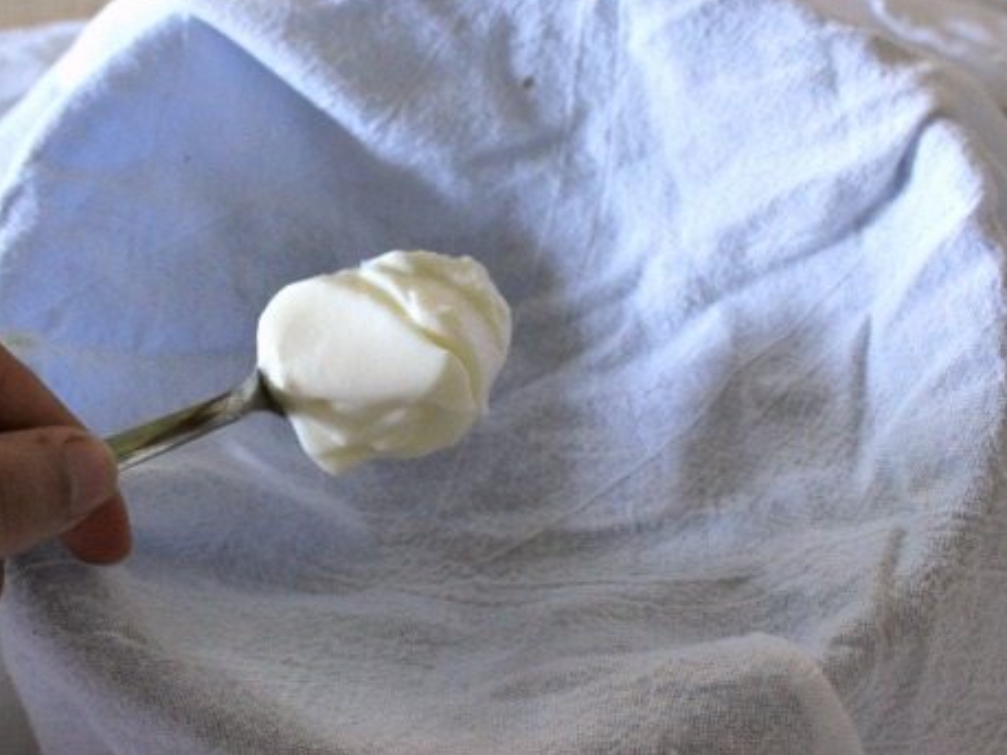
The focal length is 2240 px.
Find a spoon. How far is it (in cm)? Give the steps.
Position in the image: (191, 422)
Edge pixels: (112, 453), (270, 389)
Size in pixels = √((270 - 112)² + (453 - 389)²) = 170 px
True size ≈ 3.3 cm
Depth = focal length × true size / size in pixels = 2240 × 3.3 / 170 = 43.5 cm
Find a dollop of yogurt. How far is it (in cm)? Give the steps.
Position in the image: (385, 356)
Edge pixels: (273, 393), (510, 314)
Size in pixels = √((510 - 273)² + (393 - 314)²) = 250 px
True size ≈ 5.0 cm
Depth = focal length × true size / size in pixels = 2240 × 5.0 / 250 = 44.8 cm
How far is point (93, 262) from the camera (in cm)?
47.3
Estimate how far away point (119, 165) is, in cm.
48.0
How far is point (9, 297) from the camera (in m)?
0.456
